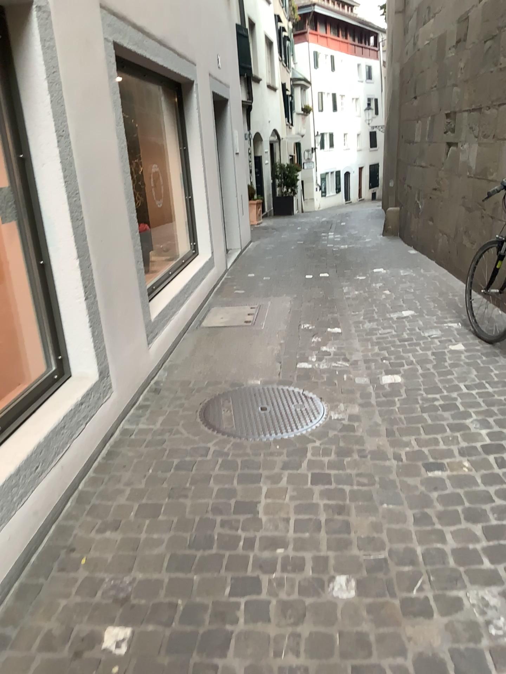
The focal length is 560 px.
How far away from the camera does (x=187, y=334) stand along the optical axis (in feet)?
15.1

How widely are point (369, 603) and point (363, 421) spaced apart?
128 cm

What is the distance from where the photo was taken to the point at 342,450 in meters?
2.74

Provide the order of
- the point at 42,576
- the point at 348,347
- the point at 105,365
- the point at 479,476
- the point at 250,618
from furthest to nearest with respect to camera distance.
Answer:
the point at 348,347 > the point at 105,365 > the point at 479,476 > the point at 42,576 > the point at 250,618

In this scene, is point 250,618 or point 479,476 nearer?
point 250,618

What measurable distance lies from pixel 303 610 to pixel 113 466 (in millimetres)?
1255

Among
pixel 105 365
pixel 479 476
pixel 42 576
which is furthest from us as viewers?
pixel 105 365

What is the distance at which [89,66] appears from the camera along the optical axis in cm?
287

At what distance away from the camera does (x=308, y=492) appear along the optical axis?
243 cm

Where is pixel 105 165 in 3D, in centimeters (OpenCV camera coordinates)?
(-79, -90, 300)

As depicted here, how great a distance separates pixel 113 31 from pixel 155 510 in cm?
272

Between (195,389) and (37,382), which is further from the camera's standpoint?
(195,389)

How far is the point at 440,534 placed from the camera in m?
2.11

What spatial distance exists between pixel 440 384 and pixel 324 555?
1621mm

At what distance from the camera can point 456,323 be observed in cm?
432

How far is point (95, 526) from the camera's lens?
2.29m

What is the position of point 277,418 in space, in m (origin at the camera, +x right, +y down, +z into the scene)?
(0.13, 0.46, 3.10)

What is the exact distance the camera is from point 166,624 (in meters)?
1.81

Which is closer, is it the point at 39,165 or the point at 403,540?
the point at 403,540

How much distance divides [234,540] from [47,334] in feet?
4.48

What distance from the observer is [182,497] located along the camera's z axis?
2445 millimetres

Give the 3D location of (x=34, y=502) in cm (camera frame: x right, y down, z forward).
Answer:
(-84, 64, 215)

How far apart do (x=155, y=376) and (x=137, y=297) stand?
588 mm
